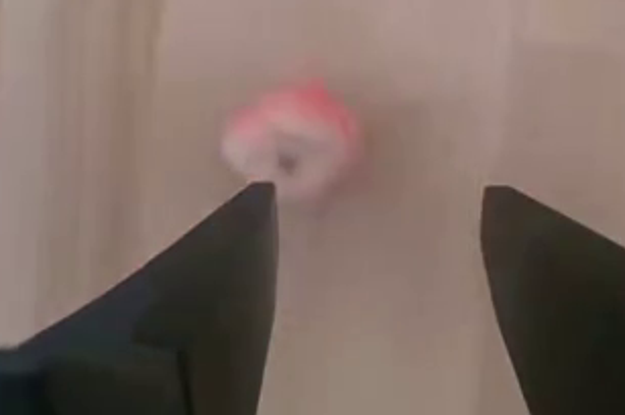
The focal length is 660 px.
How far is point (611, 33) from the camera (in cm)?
17.0
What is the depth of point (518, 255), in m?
0.091
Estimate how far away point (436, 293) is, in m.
0.170
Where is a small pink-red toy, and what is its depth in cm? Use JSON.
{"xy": [290, 145], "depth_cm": 15.6}
